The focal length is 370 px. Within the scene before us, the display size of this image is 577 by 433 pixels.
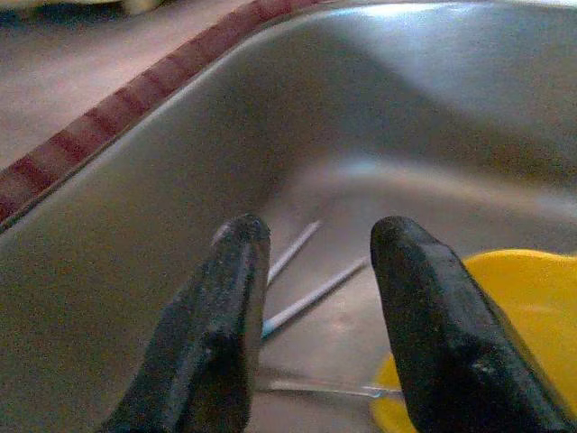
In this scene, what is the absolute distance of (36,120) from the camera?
178mm

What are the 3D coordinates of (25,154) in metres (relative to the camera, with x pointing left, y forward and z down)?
(0.116, 0.160, -0.025)

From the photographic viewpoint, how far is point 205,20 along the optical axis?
237 mm

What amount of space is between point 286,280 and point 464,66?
0.599 feet

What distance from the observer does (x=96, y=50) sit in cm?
22.9

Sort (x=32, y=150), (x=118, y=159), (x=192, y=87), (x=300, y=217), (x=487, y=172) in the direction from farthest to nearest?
(x=300, y=217)
(x=487, y=172)
(x=192, y=87)
(x=118, y=159)
(x=32, y=150)

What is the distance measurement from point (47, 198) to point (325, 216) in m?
0.194

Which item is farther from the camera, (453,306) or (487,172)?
(487,172)

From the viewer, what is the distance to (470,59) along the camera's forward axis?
0.211m

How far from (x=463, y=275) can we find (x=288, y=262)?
0.698 feet

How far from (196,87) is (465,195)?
0.206 metres

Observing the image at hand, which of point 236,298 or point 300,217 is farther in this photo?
point 300,217

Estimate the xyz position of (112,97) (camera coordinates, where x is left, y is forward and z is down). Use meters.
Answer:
(0.091, 0.187, -0.059)

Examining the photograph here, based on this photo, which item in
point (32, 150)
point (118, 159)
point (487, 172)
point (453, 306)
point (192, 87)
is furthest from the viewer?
point (487, 172)

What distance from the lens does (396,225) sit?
8.9cm

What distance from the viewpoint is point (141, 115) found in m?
0.198

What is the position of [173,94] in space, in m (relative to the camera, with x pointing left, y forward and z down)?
(0.067, 0.213, -0.069)

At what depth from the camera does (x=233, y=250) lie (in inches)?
2.89

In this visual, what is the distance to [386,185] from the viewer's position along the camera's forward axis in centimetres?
28.9

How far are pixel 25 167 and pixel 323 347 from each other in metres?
0.186

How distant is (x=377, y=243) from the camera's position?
0.094 m

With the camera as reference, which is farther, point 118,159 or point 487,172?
point 487,172

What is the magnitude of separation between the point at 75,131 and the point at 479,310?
184 mm
